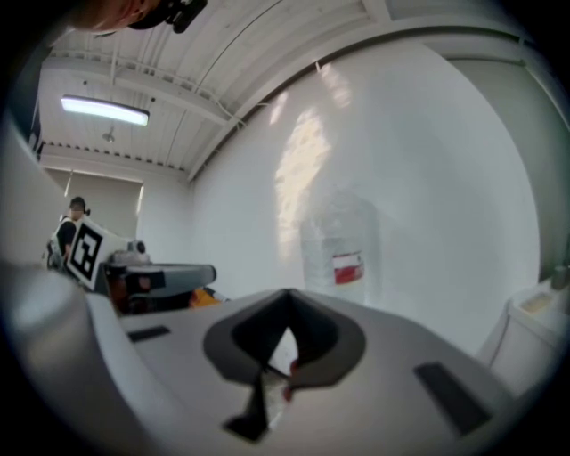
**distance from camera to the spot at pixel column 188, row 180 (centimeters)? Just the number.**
263.8

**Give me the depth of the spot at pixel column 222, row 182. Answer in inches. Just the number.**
65.0

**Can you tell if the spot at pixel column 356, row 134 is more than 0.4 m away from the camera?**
Yes

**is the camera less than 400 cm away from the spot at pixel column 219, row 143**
Yes

